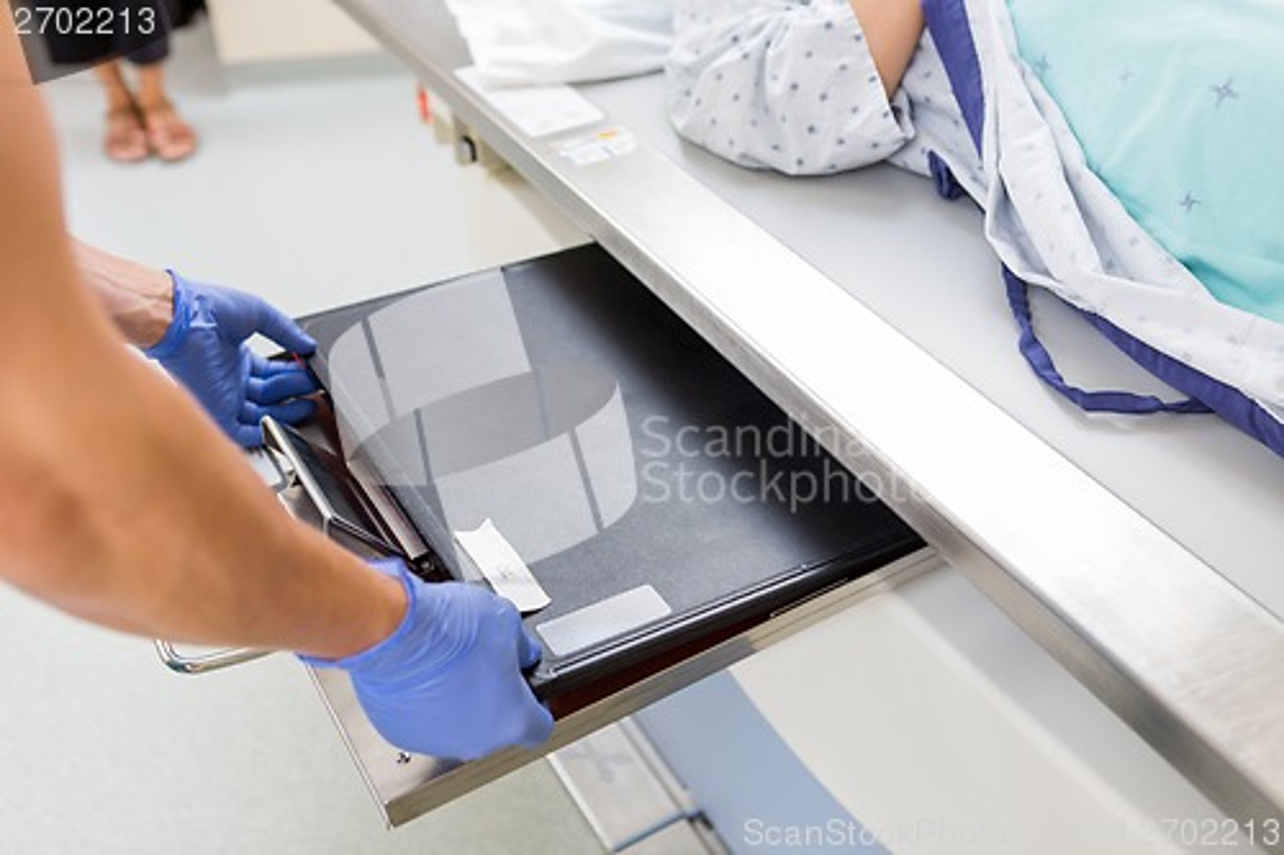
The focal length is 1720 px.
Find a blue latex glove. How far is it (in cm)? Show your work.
Location: (450, 673)
Edge pixels: (304, 658), (550, 730)
Apparent size = √((550 - 304)² + (730 - 658)²) = 256 px
Physical size ≈ 16.3 cm
Distance from the camera = focal length · physical size / apparent size = 1720 · 16.3 / 256 = 109.5 cm
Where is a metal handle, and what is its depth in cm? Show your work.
Location: (206, 658)
Edge pixels: (163, 661), (270, 650)
Apparent size = √((270 - 163)² + (661 - 650)²) = 108 px
Physical size ≈ 7.3 cm
Distance from the camera = focal length · physical size / apparent size = 1720 · 7.3 / 108 = 116.3 cm
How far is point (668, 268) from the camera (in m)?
1.303
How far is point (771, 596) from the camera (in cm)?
117.8
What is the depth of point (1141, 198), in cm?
124.4
